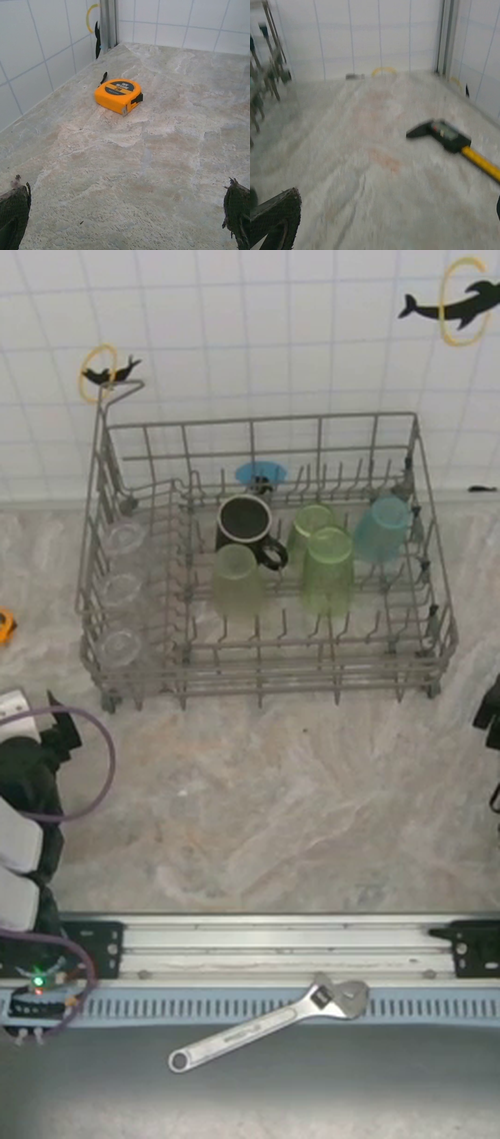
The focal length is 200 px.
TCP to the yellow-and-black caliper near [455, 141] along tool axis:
15.4 cm
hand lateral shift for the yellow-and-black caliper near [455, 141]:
Right 7.3 cm
